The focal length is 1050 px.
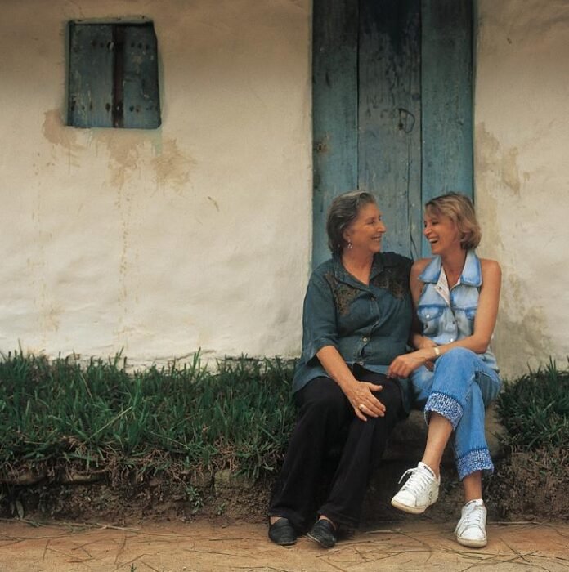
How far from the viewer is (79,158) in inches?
212

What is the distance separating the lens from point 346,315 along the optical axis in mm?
4625

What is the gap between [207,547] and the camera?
13.8ft

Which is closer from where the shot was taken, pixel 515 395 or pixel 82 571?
pixel 82 571

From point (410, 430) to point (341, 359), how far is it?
1.72 feet

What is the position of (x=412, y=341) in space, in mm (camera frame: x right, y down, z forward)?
(579, 250, 4738)

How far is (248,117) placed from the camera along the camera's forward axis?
5379 millimetres

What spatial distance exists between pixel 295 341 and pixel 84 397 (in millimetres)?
1157

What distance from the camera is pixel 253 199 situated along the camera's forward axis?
538cm

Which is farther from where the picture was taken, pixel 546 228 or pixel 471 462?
pixel 546 228

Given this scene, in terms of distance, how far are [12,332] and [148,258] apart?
0.79 meters

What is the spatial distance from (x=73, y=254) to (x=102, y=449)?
1273 mm

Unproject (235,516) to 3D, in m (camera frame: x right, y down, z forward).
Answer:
(-0.21, 0.99, 4.50)

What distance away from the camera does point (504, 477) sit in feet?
15.0

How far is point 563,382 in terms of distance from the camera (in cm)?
511

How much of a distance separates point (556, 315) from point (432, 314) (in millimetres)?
986

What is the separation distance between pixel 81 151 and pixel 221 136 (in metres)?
0.72

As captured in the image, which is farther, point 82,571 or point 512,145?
point 512,145

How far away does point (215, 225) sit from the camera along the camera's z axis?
17.6ft

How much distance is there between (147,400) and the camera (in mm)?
4836

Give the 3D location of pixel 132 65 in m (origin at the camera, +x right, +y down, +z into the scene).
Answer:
(-0.80, -1.16, 5.50)
